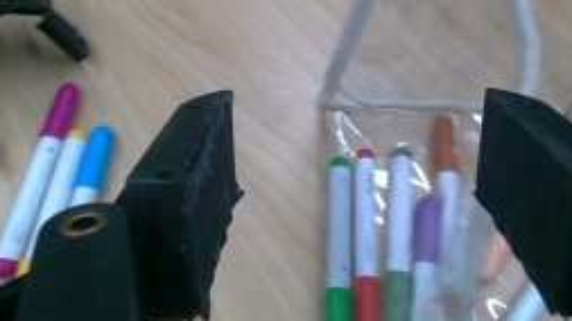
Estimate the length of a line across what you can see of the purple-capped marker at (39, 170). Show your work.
Physical size ~ 13.1 cm
Edges: (0, 275), (73, 83)
Size in pixels = sqrt((73 - 0)**2 + (275 - 83)**2) = 205 px
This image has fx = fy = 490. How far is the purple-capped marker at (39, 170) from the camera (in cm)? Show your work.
Depth = focal length * physical size / size in pixels = 490 * 13.1 / 205 = 31.3 cm
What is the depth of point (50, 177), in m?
0.315
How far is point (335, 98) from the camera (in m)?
0.377
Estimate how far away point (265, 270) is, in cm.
30.6
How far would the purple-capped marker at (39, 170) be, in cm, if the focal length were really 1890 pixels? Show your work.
Depth = focal length * physical size / size in pixels = 1890 * 13.1 / 205 = 120.8 cm
